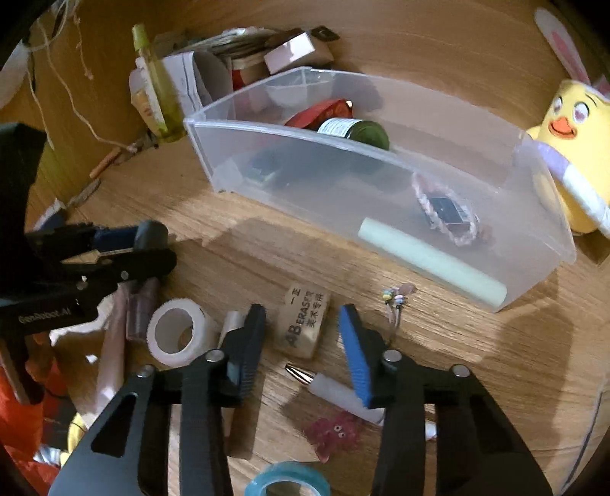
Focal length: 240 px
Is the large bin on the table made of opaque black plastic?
No, the large bin is made of translucent, clear plastic.
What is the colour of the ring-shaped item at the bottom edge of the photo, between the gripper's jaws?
Light blue
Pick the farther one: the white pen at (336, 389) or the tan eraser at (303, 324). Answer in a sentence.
The tan eraser is further away.
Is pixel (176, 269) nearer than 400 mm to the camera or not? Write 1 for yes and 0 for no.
1
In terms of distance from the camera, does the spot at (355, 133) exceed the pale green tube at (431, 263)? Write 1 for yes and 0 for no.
1
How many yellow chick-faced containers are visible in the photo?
One
